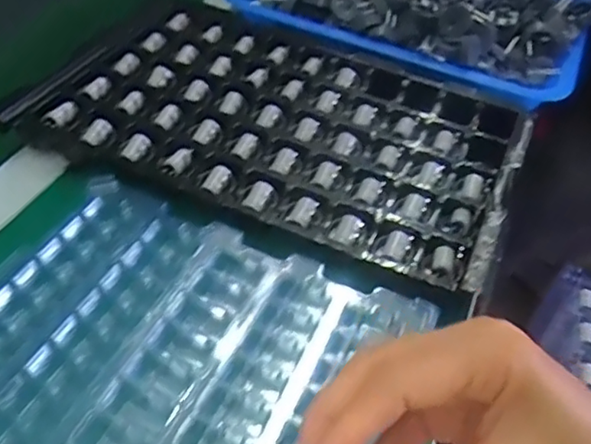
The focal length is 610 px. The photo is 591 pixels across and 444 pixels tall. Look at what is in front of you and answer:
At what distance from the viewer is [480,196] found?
0.42m

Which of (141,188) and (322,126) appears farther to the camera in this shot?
(322,126)

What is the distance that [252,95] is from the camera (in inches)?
18.83

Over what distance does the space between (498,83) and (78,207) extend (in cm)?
34.6

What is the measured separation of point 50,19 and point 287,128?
924 millimetres

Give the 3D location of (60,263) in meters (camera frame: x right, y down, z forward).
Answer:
(-0.137, 0.024, 0.355)

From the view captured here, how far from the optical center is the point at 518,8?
544mm

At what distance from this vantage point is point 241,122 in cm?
45.1

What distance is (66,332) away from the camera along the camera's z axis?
323 millimetres

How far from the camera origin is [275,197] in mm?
407

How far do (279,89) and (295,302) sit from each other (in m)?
0.21

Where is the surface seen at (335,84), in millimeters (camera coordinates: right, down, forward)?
(32, -110, 489)

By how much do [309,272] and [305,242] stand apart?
2.1cm

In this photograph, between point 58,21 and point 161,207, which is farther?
point 58,21

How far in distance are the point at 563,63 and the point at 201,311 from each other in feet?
1.29

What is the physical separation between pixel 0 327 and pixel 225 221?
0.459 feet

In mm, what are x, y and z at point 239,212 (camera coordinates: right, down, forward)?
(-35, -6, 387)

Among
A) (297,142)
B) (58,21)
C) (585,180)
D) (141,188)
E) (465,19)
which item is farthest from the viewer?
(58,21)

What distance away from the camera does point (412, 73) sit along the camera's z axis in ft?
1.66

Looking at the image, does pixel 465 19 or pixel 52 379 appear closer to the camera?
pixel 52 379

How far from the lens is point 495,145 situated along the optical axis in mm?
459

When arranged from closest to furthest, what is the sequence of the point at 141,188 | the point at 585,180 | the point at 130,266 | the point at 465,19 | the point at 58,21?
the point at 130,266
the point at 141,188
the point at 465,19
the point at 585,180
the point at 58,21

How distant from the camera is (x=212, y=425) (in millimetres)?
298
